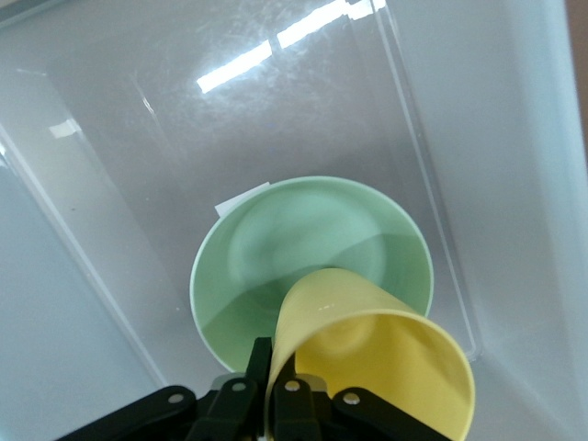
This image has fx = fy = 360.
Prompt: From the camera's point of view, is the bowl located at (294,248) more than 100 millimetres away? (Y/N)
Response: Y

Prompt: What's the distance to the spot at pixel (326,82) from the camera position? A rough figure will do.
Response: Somewhere near 190 millimetres.

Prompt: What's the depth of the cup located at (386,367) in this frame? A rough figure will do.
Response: The camera is 192 millimetres from the cup located at (386,367).

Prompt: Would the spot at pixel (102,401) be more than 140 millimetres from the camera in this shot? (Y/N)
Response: Y

